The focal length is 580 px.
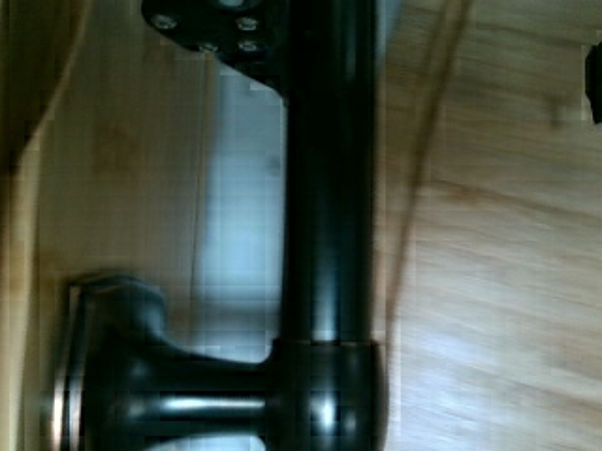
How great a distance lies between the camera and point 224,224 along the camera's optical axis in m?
0.212

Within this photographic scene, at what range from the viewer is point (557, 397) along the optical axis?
0.184 metres

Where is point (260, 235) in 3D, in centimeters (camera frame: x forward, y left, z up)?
(21.1, 1.5, -0.4)

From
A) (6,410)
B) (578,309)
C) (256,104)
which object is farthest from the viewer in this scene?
(256,104)

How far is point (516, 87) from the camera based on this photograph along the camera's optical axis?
19.5 centimetres

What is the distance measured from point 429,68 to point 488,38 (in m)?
0.023

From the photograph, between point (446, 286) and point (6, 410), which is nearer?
point (6, 410)

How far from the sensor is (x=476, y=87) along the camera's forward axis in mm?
196

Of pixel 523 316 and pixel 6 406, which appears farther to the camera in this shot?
pixel 523 316

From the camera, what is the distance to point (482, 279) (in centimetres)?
19.0

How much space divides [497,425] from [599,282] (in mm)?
57

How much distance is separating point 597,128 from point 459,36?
0.183ft

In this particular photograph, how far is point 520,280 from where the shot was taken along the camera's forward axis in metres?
0.189

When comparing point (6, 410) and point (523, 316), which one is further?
point (523, 316)

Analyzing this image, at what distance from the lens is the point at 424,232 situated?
0.635 ft

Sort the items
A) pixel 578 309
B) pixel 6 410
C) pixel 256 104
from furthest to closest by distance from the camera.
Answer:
pixel 256 104, pixel 578 309, pixel 6 410

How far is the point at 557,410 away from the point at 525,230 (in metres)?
0.059

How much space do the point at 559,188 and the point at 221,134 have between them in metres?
0.120

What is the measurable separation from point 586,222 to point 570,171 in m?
0.018

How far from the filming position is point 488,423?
185 millimetres

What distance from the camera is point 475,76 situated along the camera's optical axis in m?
0.197

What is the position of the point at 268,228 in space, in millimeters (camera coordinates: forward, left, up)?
(211, 12, -1)

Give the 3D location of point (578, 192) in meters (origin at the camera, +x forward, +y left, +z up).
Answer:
(0.190, -0.092, 0.011)
